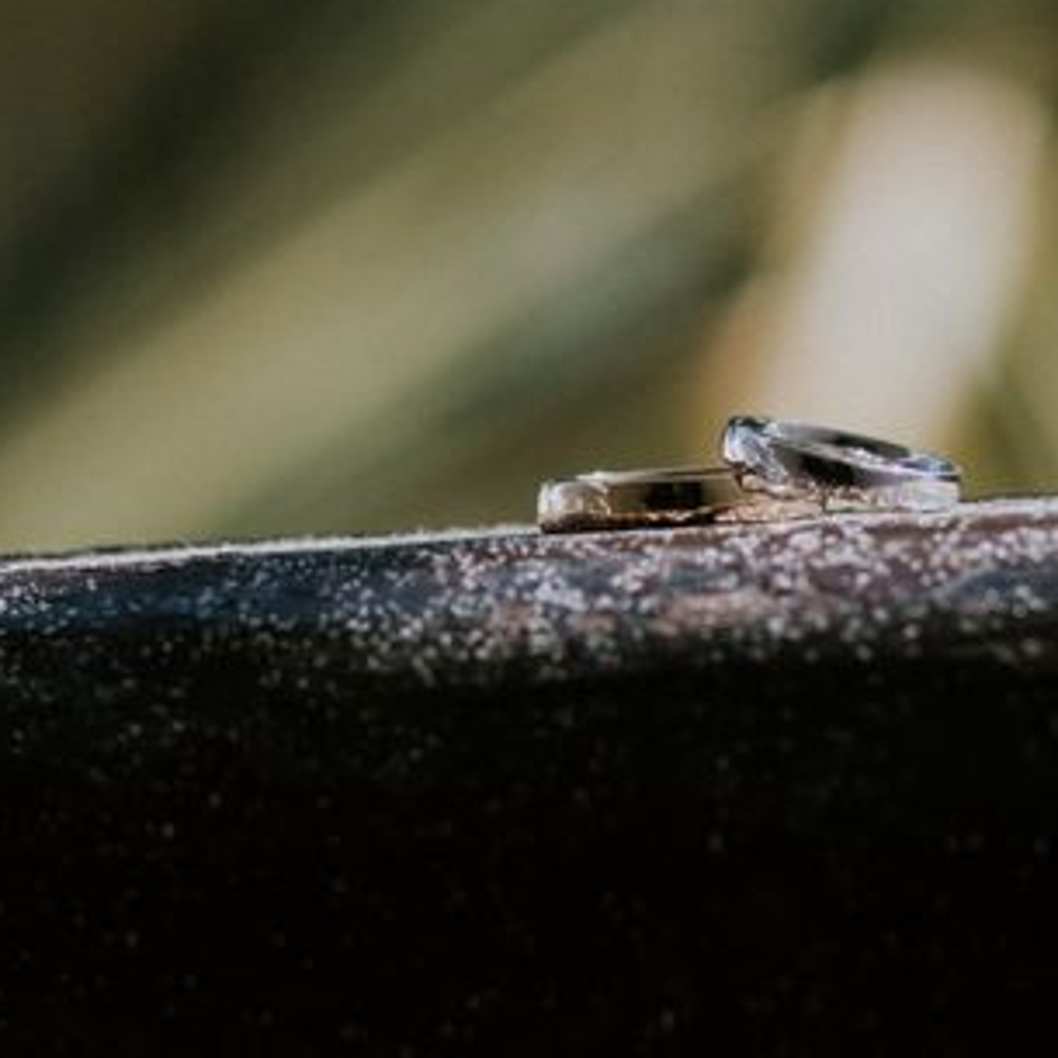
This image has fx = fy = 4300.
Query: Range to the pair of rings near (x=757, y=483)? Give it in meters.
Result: 0.369
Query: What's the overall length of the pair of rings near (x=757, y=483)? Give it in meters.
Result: 0.036
